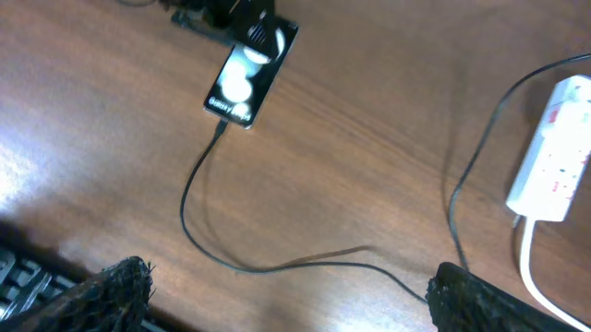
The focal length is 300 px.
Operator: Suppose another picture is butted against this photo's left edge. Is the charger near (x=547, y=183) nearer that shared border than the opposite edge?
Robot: no
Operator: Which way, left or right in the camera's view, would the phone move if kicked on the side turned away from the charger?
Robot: right
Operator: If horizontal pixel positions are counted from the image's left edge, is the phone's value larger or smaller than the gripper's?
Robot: smaller
